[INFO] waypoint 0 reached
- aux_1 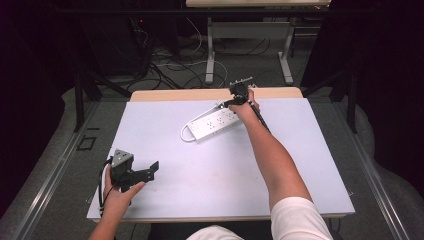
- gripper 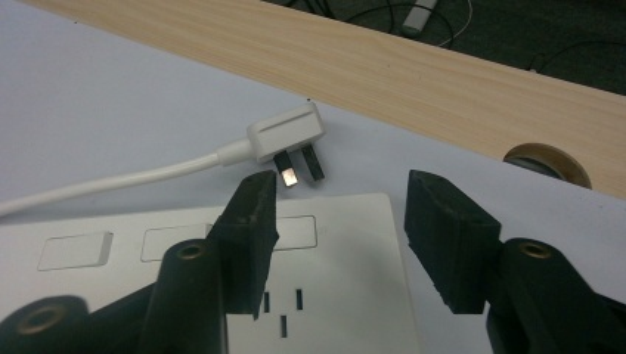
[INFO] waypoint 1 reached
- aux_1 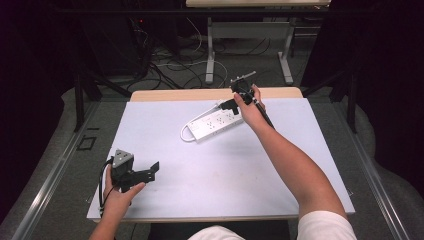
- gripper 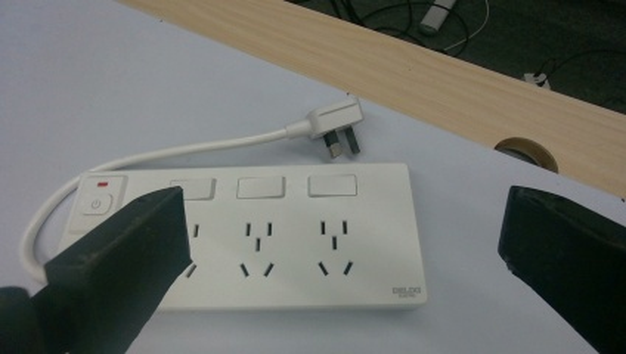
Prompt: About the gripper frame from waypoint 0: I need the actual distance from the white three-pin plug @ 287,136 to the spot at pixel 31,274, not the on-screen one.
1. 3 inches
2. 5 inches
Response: 2.

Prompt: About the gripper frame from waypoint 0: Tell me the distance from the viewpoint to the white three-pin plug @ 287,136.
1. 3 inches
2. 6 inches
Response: 2.

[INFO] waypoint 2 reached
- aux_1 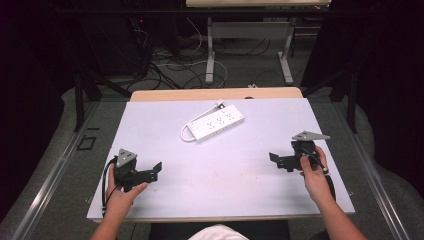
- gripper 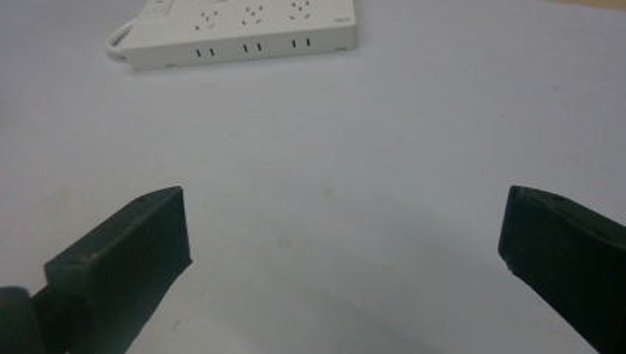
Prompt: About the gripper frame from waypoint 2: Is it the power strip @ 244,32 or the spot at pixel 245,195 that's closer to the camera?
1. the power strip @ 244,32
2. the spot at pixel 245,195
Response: 2.

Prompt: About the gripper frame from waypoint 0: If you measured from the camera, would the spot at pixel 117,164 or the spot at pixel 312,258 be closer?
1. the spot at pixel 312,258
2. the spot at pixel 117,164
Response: 1.

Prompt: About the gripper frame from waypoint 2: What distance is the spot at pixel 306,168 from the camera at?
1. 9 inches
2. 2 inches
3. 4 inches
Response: 1.

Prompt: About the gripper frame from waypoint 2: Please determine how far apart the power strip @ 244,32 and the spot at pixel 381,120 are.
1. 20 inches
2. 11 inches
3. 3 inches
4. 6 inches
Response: 4.

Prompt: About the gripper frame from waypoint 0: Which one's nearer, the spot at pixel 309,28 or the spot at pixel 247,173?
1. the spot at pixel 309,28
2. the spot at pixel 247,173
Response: 2.

